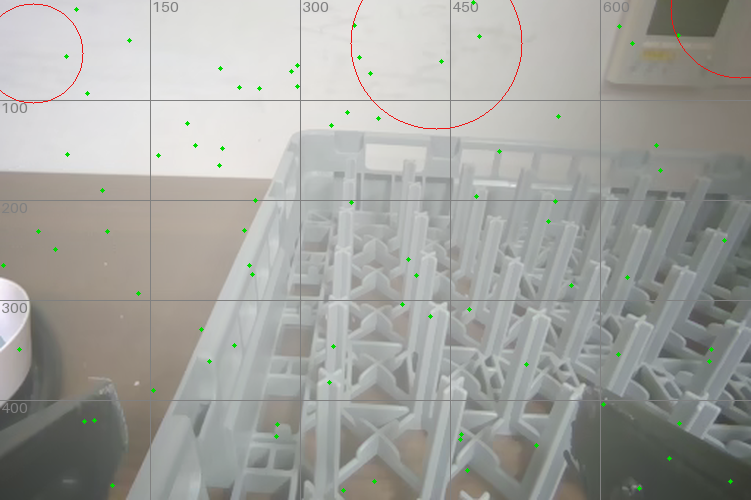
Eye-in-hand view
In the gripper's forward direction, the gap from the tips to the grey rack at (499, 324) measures 0.191 m.
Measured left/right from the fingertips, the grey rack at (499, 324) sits 0.099 m right.
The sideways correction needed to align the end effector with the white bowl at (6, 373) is 0.213 m left.
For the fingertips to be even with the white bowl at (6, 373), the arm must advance 0.157 m.
